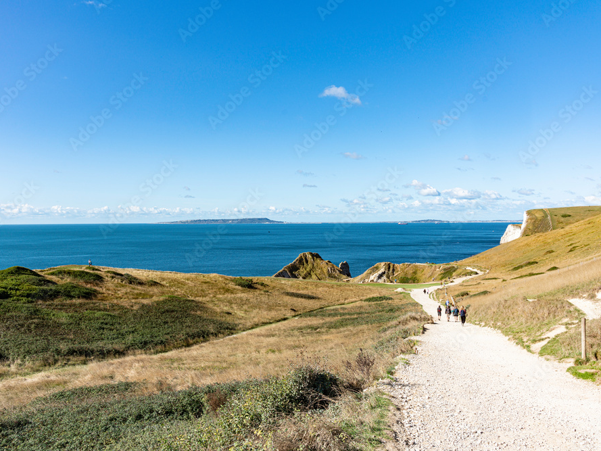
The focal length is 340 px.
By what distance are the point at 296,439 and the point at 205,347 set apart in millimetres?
21563

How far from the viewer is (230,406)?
32.2 ft

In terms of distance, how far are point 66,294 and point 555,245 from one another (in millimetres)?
84904

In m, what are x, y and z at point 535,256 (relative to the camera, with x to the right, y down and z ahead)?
(46.35, 6.20, 68.41)

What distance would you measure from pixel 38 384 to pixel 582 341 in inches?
948

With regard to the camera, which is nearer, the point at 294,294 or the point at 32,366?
the point at 32,366

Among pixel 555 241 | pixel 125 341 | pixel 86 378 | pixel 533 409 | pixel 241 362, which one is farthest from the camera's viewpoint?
pixel 555 241

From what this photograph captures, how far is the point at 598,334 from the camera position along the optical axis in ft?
43.9

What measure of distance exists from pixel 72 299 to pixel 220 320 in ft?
48.9

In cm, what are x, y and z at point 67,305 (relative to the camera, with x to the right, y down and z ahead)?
(-2204, 756, 3078)

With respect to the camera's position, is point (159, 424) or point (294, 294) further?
point (294, 294)

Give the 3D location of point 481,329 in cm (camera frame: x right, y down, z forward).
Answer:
(1213, 704, 2319)

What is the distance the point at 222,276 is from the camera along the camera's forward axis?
2227 inches

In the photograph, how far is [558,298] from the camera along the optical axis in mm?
21008

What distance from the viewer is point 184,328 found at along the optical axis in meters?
30.4

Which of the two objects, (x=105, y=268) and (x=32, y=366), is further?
(x=105, y=268)

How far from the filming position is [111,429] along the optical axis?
10.3 metres

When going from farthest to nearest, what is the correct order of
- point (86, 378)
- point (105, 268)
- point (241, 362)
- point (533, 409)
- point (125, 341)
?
point (105, 268) → point (125, 341) → point (241, 362) → point (86, 378) → point (533, 409)

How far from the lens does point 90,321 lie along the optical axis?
28.4m

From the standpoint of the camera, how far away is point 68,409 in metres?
12.0

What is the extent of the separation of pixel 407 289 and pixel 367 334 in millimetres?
39754

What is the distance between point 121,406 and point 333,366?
8.10m

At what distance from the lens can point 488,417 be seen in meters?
9.21
